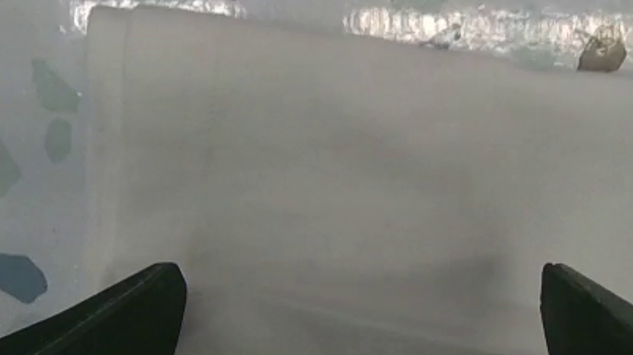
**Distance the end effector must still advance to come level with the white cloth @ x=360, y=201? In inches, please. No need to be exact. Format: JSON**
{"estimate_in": 1}

